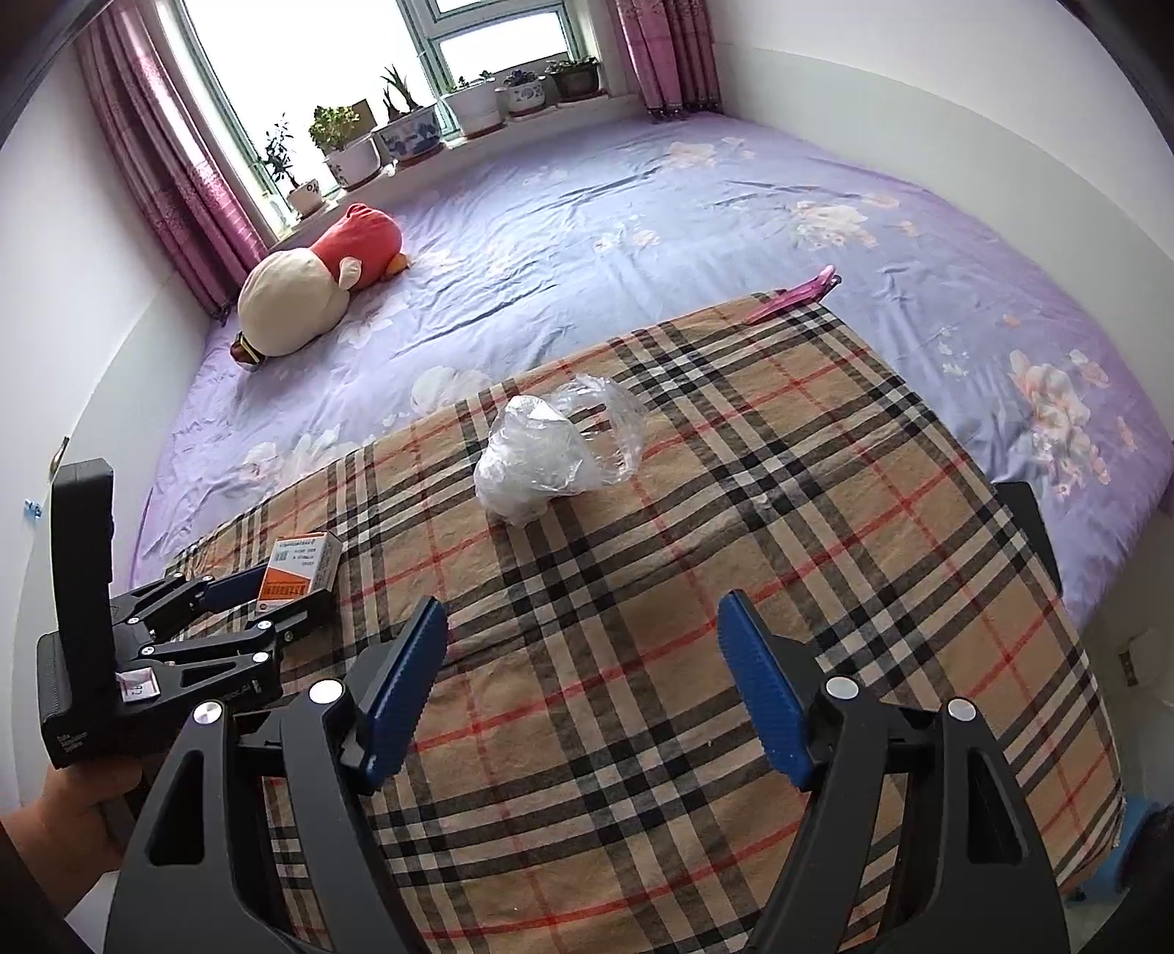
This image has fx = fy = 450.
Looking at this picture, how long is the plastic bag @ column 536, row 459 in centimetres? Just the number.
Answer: 7.9
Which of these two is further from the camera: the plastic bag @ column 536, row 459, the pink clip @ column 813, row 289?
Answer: pink clip
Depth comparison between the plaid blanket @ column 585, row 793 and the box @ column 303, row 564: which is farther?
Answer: box
